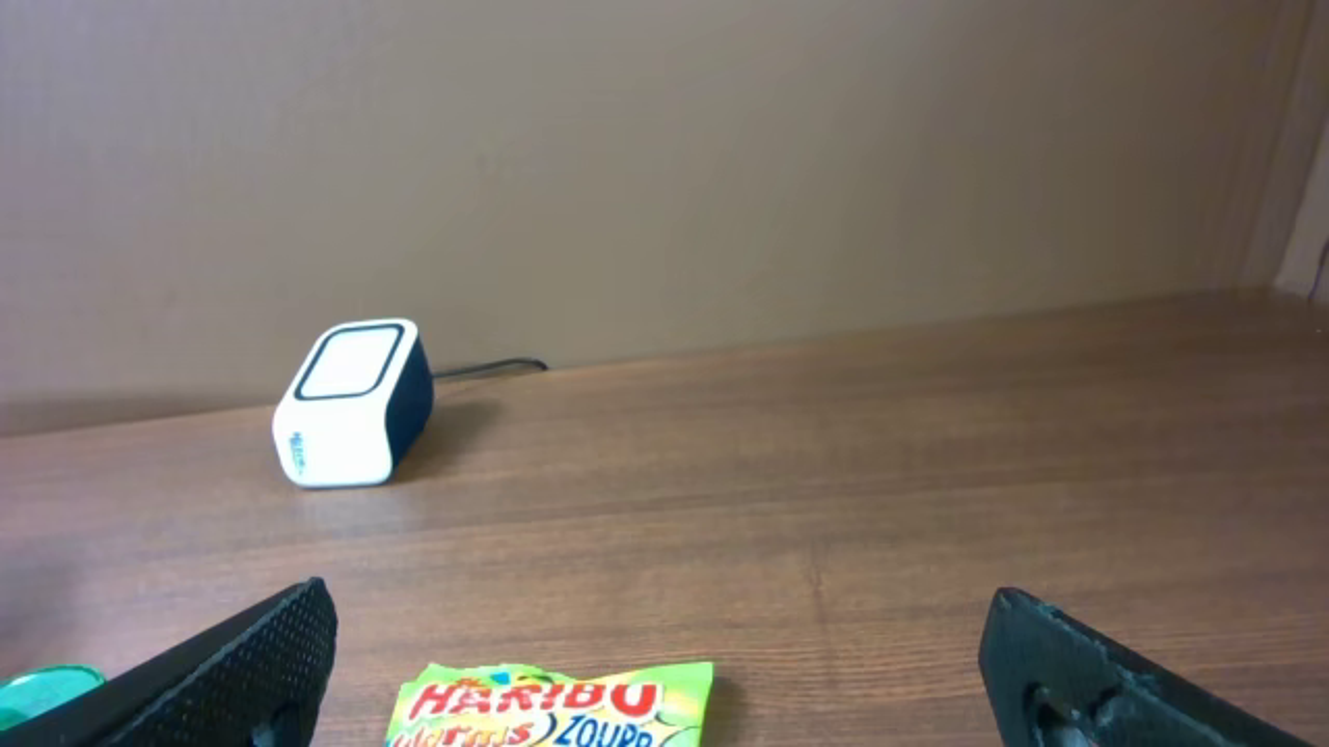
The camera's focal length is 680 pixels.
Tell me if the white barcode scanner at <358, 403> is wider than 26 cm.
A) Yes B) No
B

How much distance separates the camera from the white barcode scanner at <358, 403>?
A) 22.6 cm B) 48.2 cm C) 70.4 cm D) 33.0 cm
B

